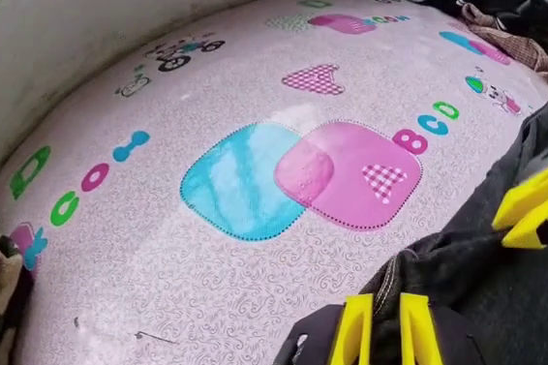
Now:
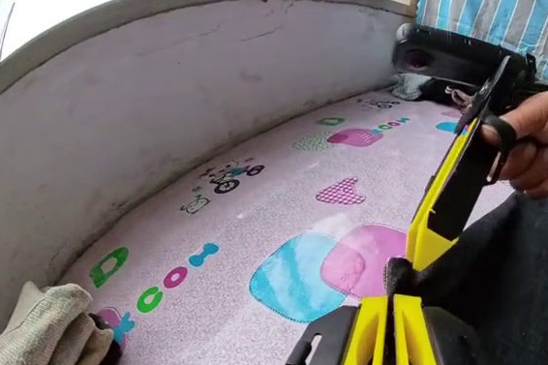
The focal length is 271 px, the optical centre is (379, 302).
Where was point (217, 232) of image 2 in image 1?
[151, 117]
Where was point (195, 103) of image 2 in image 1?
out of view
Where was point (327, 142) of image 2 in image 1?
[307, 24]
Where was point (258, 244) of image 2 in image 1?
[199, 132]
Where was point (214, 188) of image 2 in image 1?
[159, 66]
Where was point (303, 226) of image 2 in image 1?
[260, 113]
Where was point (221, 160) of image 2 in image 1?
[175, 35]
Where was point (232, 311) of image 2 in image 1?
[156, 220]
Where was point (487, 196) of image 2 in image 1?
[487, 120]
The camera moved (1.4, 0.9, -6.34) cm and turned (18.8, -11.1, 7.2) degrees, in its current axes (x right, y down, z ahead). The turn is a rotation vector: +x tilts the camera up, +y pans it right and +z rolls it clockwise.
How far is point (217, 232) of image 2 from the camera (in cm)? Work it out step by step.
Match in image 1: (151, 117)
Lens distortion: too large to triangulate
Estimated depth ≈ 37.7 cm
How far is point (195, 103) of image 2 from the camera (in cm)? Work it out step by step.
Match in image 1: out of view, so can't triangulate
Estimated depth ≈ 45.2 cm
